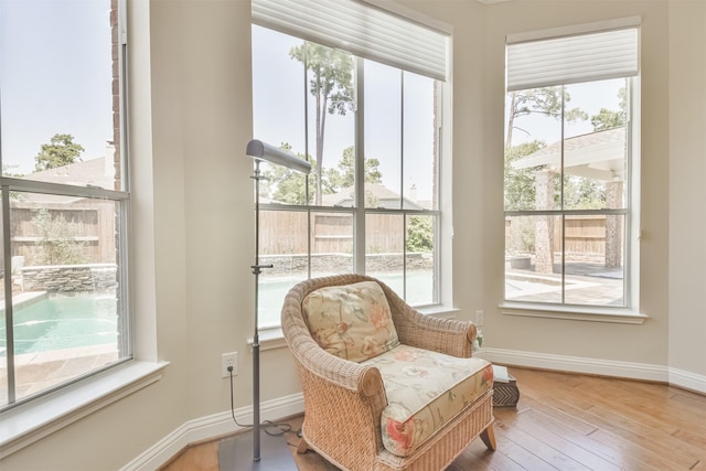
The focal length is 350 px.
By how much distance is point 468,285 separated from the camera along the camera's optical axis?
2820 millimetres

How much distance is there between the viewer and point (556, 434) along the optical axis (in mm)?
1900

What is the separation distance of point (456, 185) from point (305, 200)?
1265 millimetres

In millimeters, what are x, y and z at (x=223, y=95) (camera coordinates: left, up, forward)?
(696, 753, 1858)

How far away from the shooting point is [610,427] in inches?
77.0

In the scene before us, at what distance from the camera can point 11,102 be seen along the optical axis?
1192mm

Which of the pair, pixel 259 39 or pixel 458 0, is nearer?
pixel 259 39

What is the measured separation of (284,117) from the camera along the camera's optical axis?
214 cm

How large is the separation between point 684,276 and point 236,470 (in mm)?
3081

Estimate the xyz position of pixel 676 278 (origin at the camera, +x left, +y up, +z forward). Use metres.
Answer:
(-2.30, -0.31, 2.46)

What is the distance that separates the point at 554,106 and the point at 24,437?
358cm

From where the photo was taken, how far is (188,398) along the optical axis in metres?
1.80

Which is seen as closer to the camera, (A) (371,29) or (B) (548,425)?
(B) (548,425)

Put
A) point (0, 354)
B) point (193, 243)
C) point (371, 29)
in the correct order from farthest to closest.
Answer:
point (371, 29) → point (193, 243) → point (0, 354)

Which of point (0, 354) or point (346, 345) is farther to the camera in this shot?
point (346, 345)

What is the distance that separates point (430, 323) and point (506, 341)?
1.32 m

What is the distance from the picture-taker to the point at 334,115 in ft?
7.63

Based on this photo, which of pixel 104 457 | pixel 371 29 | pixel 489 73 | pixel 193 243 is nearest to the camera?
pixel 104 457

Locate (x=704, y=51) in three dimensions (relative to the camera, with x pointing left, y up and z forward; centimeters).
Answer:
(-238, 125, 235)

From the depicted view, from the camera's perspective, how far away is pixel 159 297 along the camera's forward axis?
5.40 ft

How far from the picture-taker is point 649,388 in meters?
2.44

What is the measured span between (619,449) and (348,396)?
1.51 m

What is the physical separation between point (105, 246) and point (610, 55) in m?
3.53
